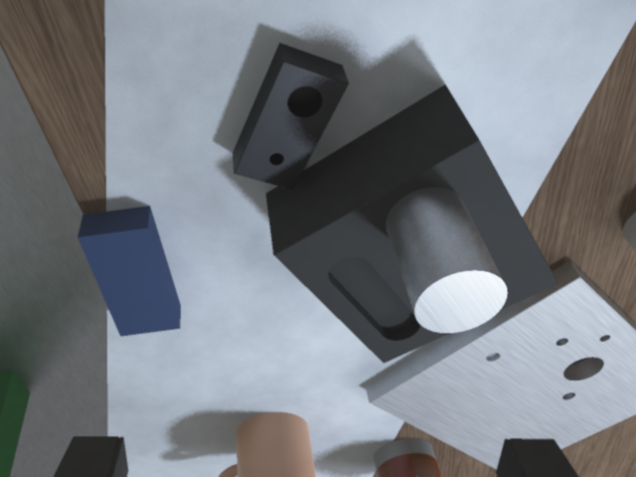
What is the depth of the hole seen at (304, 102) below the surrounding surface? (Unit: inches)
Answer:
0.5 inches.
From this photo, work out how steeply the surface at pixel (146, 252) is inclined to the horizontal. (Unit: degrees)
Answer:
0°.
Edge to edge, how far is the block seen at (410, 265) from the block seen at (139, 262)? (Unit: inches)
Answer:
2.7 inches.
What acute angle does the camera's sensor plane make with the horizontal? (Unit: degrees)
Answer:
43°.
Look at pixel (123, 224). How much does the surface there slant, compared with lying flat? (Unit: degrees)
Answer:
90°.
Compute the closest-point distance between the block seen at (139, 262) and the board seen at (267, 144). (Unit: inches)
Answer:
2.4 inches.
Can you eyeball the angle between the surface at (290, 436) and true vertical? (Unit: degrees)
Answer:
0°.
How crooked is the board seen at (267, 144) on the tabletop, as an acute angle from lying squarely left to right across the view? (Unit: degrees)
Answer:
65°.
